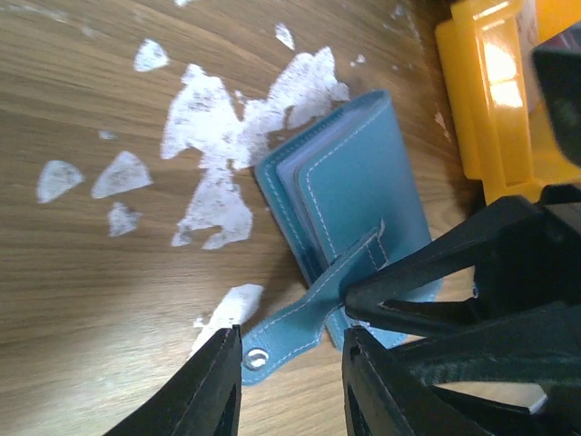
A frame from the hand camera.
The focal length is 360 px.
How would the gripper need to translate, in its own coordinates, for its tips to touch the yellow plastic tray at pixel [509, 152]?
right: 12.4 centimeters; up: 2.2 centimeters; forward: 12.6 centimeters

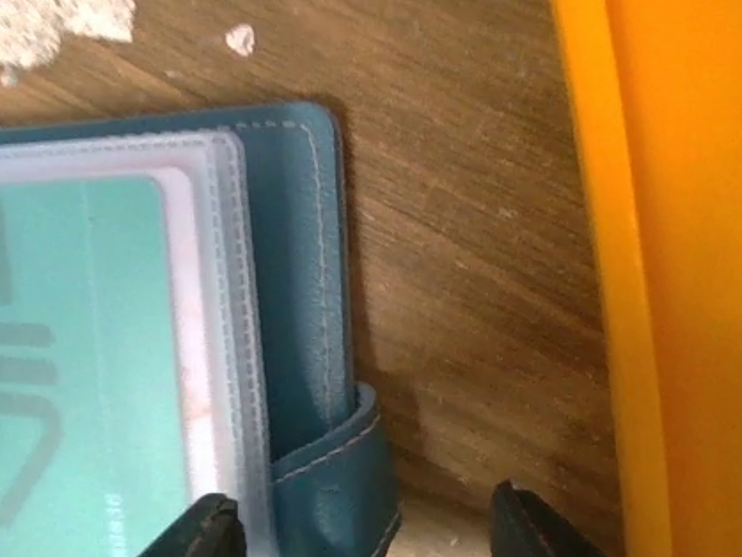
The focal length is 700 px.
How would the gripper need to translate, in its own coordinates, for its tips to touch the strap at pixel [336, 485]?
left: 0.5 centimeters; up: 0.3 centimeters; forward: 0.6 centimeters

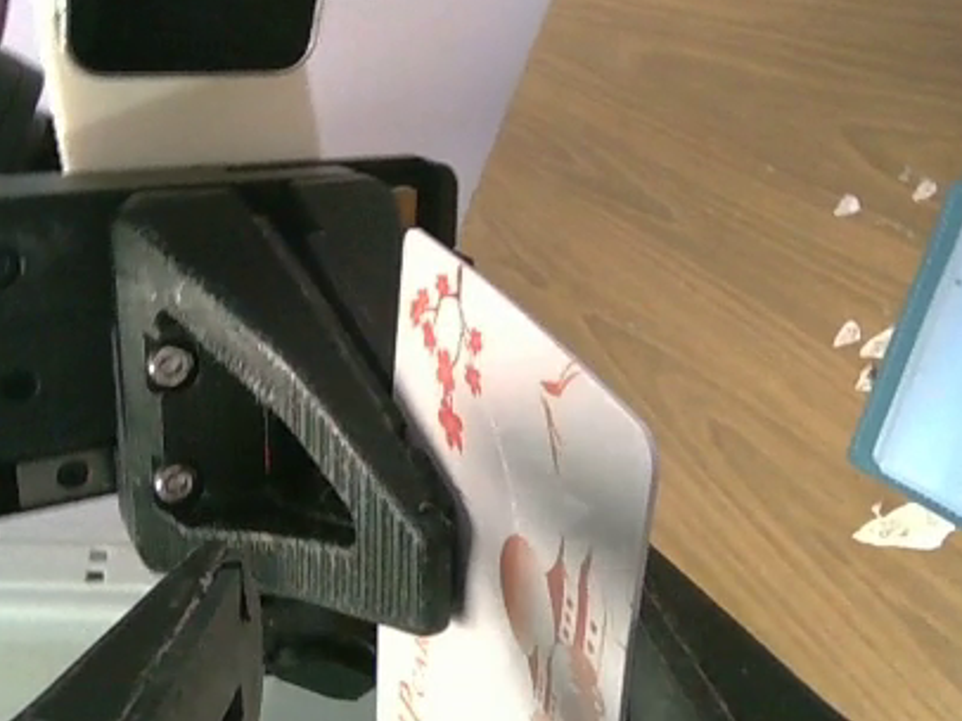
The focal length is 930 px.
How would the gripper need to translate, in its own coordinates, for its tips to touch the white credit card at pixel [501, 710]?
right: 0.8 centimeters; down: 1.4 centimeters; back: 0.3 centimeters

